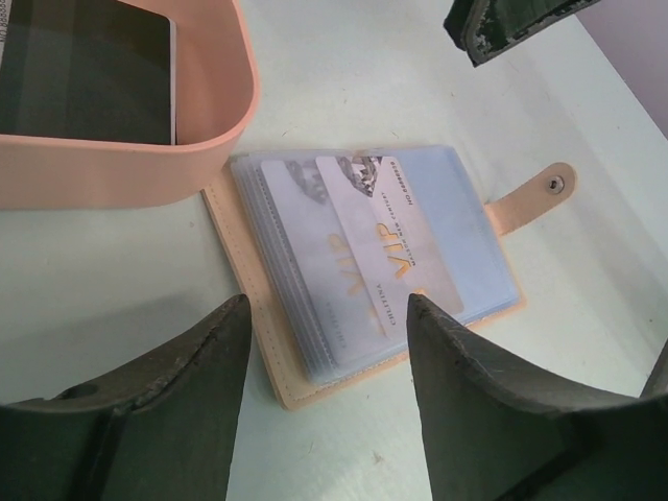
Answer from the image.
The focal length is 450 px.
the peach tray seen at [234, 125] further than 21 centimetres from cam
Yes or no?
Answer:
No.
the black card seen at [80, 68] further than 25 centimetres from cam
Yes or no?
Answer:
No.
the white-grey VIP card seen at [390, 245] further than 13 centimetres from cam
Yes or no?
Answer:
Yes.
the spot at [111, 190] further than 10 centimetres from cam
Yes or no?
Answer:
Yes.
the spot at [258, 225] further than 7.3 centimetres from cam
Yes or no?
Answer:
Yes.
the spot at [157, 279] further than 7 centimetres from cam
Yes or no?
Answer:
Yes.
